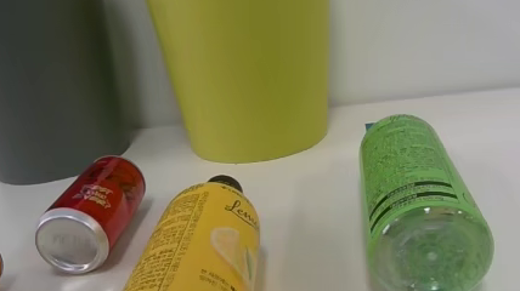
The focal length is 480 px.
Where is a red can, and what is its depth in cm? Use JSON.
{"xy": [91, 214], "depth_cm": 32.9}
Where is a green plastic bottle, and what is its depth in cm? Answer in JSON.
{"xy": [419, 206], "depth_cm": 23.8}
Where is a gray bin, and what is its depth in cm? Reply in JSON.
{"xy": [45, 55], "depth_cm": 46.3}
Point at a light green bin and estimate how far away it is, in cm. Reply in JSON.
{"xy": [242, 24], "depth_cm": 42.6}
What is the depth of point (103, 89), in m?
0.53
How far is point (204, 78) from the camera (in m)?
0.46
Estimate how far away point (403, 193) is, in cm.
25.3
